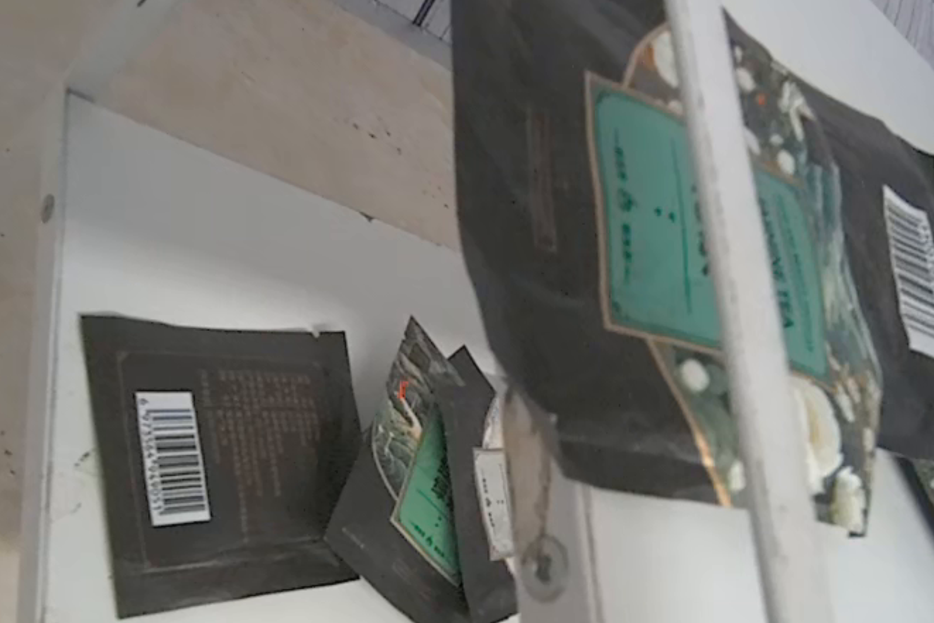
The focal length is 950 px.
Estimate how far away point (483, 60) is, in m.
0.126
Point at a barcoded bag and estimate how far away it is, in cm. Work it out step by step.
Pixel: (221, 408)
Opposite edges: (213, 329), (245, 597)
Apparent span = √((245 − 213)² + (597 − 329)²) = 270 px
Physical span ≈ 7.5 cm
Depth = focal length × physical span / apparent span = 950 × 7.5 / 270 = 26.4 cm
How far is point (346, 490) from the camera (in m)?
0.292
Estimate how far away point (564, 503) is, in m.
0.118
